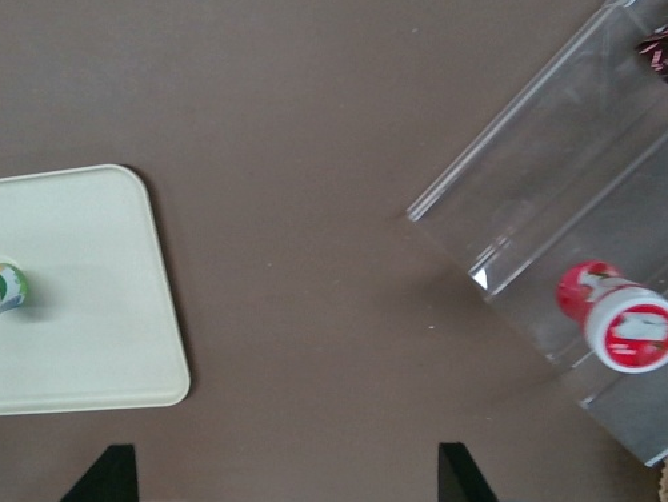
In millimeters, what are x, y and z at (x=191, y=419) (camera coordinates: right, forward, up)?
(-163, 573, -192)

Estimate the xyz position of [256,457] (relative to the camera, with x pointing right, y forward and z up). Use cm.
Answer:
(-8.9, 58.0, -23.8)

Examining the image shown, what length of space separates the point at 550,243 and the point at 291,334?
26.8cm

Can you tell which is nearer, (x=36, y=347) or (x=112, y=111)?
(x=112, y=111)

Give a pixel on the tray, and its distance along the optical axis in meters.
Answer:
(91, 323), 0.547 meters

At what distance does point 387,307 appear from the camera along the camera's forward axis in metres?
0.52

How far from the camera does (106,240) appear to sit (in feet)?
1.70

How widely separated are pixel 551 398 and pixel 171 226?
42.8cm

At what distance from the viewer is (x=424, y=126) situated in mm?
468

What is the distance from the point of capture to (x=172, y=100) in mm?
479

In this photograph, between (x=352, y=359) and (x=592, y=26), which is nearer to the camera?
(x=592, y=26)

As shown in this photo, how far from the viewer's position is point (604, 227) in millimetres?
478

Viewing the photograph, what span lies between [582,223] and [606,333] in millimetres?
178

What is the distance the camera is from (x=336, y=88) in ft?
1.53

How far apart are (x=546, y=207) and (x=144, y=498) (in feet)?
1.85

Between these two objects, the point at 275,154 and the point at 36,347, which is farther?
the point at 36,347

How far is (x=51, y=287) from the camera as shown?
1.768ft

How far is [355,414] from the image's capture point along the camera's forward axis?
0.55 metres
